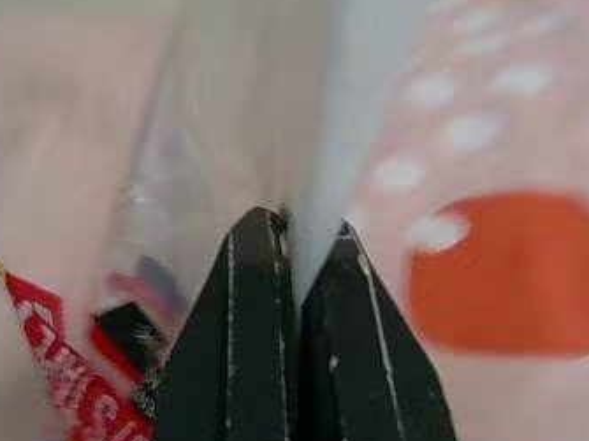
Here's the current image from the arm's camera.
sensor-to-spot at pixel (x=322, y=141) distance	8.7 centimeters
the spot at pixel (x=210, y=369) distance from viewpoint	7.2 centimeters
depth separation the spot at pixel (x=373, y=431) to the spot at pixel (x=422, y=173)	12.1 centimeters
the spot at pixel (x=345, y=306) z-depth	7.8 centimeters
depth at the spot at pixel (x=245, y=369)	7.1 centimeters
